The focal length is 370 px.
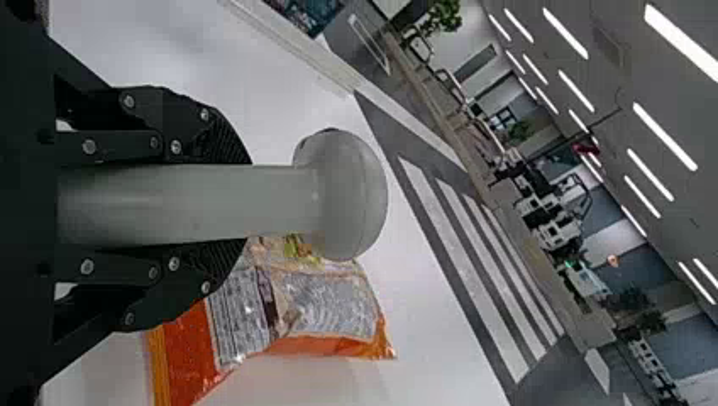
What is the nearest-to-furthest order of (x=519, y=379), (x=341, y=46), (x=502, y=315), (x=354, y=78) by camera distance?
(x=354, y=78) < (x=519, y=379) < (x=502, y=315) < (x=341, y=46)

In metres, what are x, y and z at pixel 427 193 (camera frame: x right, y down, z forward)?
(0.651, -0.080, 3.823)

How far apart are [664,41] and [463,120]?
3.859 metres

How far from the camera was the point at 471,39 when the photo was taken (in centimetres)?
1119.9

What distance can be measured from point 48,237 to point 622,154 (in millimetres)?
9976

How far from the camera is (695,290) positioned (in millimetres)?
10591

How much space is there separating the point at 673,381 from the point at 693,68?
1274.8 cm

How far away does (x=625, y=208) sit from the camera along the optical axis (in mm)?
12253

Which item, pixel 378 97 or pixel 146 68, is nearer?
pixel 146 68

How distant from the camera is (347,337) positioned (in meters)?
0.300

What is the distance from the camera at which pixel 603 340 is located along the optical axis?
5.530m

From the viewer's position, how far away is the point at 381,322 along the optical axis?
0.351 meters

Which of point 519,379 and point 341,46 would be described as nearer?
point 519,379

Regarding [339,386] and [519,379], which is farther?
[519,379]

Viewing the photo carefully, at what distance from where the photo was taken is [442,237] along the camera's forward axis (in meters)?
3.418

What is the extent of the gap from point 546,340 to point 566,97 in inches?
290.90

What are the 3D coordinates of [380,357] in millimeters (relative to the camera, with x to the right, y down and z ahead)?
(15, 148, 347)

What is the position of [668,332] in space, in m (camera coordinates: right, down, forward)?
(10.048, 4.353, 12.087)

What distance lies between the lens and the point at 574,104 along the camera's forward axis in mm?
9160

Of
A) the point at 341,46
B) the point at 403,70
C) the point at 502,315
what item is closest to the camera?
the point at 502,315

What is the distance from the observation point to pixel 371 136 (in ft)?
2.730

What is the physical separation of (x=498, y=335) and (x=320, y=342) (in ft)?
10.563

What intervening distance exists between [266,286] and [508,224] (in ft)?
23.384
